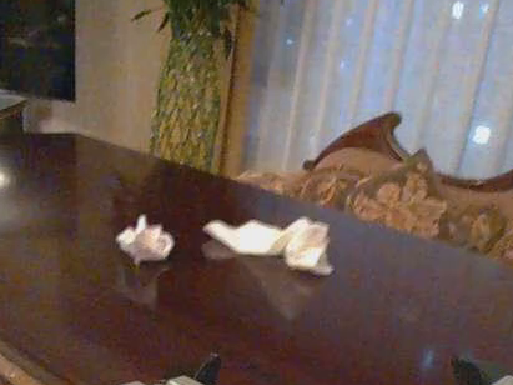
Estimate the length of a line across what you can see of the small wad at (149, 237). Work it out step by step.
Real size ≈ 3.5 cm
Edge pixels: (130, 257), (161, 226)
Size in pixels = √((161 - 130)² + (257 - 226)²) = 44 px
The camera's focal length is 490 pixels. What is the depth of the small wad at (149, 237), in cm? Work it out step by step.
Distance from the camera = focal length · real size / size in pixels = 490 · 3.5 / 44 = 39.0 cm
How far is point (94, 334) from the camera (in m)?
0.30
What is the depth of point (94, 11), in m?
2.58
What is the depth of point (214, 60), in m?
2.23
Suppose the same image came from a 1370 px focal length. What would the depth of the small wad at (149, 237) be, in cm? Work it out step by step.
Distance from the camera = focal length · real size / size in pixels = 1370 · 3.5 / 44 = 109.0 cm
